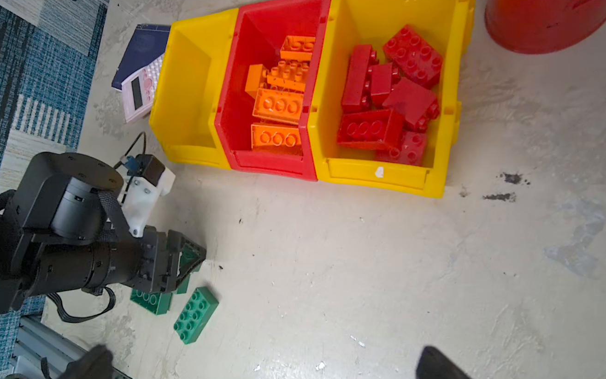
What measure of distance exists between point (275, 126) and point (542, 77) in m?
0.255

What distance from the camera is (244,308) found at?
386 mm

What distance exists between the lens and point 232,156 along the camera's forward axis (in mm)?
379

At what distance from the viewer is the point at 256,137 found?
382 mm

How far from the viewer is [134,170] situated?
13.83 inches

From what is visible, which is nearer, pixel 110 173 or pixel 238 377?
pixel 110 173

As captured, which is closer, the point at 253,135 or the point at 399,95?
the point at 399,95

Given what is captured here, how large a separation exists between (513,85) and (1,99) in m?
0.827

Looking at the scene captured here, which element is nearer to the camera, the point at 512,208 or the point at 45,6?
the point at 512,208

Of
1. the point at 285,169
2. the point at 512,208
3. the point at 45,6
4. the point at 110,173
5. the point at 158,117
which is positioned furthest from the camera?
the point at 45,6

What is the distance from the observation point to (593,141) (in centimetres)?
28.5

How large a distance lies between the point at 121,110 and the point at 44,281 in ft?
1.372

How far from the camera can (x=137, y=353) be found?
445 millimetres

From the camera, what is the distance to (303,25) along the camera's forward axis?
0.370 m

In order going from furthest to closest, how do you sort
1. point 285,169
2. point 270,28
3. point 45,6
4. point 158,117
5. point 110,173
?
point 45,6 → point 158,117 → point 270,28 → point 285,169 → point 110,173

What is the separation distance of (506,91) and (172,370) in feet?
1.644

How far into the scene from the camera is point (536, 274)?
283 millimetres

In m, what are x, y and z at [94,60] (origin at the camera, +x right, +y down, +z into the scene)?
(-0.521, -0.302, 0.717)

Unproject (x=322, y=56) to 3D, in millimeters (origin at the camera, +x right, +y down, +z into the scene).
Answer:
(17, -122, 312)

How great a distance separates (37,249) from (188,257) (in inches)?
7.32

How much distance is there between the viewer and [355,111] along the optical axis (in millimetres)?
345

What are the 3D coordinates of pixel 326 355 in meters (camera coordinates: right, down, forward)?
(0.023, 0.166, 0.336)

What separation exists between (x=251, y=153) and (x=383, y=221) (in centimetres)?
16.4
